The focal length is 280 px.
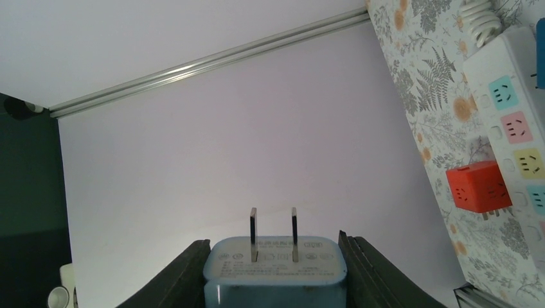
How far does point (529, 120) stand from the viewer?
0.947 feet

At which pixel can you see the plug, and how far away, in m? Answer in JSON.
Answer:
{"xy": [275, 265], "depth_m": 0.077}

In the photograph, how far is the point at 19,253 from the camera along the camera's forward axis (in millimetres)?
1080

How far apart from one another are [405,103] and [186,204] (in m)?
0.60

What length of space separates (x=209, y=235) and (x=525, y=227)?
62.5 centimetres

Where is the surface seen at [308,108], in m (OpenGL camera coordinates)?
(0.092, 0.129, -0.738)

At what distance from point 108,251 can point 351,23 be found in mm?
912

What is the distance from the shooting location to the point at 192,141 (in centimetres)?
76.2

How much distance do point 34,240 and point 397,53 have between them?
1.46 m

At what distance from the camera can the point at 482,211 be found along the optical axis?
37.0 cm

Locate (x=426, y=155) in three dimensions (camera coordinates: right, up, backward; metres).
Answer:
(0.337, 0.002, -0.605)

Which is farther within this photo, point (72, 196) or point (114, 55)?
point (72, 196)

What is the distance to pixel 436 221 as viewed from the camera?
658 mm

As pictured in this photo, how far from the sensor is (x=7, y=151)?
3.470ft

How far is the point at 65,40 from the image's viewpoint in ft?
1.85

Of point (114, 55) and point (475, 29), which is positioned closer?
point (475, 29)

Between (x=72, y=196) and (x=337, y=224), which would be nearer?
(x=337, y=224)

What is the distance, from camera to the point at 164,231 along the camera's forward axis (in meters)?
0.74
